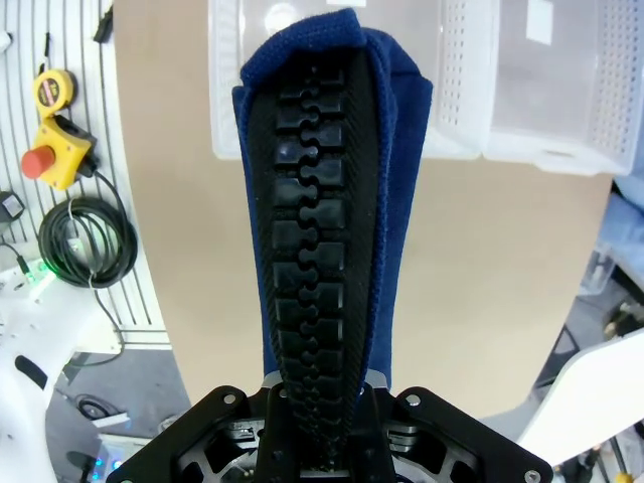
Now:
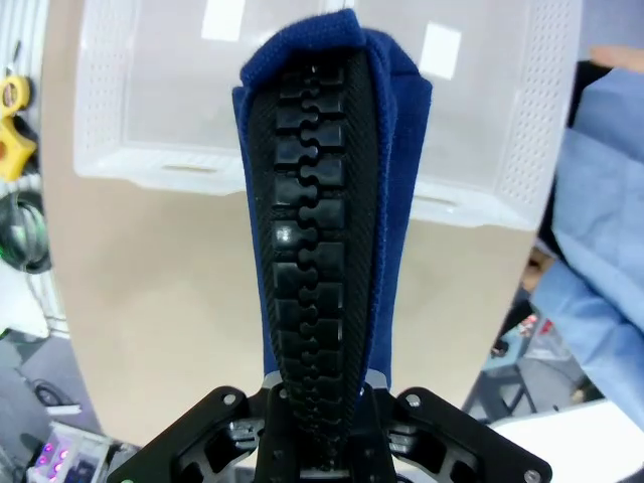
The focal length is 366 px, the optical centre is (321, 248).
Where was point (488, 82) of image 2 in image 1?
[574, 47]
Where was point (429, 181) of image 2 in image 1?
[538, 137]
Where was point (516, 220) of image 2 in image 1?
[614, 167]
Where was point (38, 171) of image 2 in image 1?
[97, 172]
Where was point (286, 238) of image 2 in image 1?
moved
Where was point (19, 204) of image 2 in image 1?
[74, 214]
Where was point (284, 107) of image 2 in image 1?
on the gripper
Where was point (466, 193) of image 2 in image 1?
[568, 145]
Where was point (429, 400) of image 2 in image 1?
on the gripper
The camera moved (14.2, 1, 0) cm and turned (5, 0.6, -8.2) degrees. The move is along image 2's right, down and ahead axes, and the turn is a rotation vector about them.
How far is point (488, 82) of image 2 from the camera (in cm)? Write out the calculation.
In image 1: (574, 47)
Lens distortion: too large to triangulate
Depth ≈ 31.8 cm
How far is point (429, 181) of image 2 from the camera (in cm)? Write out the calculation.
In image 1: (538, 137)
Lens distortion: too large to triangulate
Depth ≈ 35.6 cm
